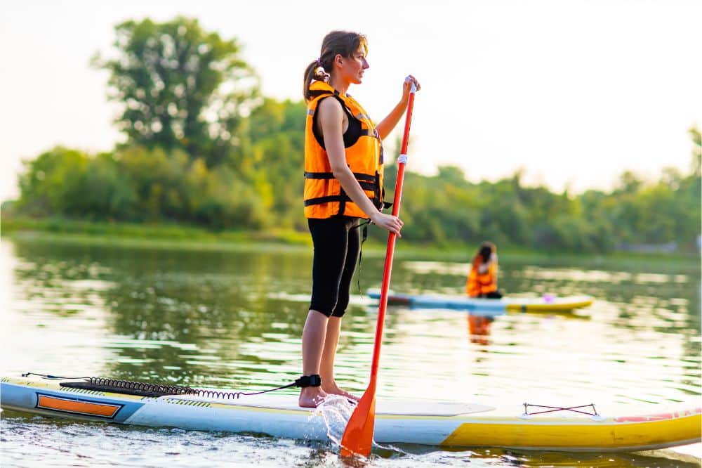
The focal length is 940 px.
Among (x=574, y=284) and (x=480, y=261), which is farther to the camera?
(x=574, y=284)

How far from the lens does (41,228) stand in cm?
5559

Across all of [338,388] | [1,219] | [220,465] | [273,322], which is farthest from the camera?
[1,219]

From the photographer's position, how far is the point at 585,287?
87.7 ft

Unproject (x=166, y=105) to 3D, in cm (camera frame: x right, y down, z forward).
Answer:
(-1294, -904, 6606)

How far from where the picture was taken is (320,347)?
5.80 meters

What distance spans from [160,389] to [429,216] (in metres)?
70.9

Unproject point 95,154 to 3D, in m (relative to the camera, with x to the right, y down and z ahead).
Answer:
(-17.56, -5.42, 64.56)

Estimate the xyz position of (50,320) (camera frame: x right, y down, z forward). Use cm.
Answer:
(-372, 107, 1166)

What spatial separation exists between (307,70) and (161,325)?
22.8 feet

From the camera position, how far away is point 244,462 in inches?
208

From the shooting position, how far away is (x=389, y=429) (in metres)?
5.82

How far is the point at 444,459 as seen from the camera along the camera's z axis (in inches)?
219

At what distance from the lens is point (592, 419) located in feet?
19.4

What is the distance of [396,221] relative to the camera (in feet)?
18.0

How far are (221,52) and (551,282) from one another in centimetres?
4322

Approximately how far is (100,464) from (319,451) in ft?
4.17

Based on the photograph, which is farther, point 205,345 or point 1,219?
point 1,219

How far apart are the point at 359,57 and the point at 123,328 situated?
6643 mm

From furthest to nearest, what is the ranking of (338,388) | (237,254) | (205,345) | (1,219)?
(1,219) > (237,254) > (205,345) > (338,388)

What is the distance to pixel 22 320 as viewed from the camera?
11.5 metres

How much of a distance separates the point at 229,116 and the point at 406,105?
61696mm

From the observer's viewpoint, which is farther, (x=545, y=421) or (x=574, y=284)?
(x=574, y=284)
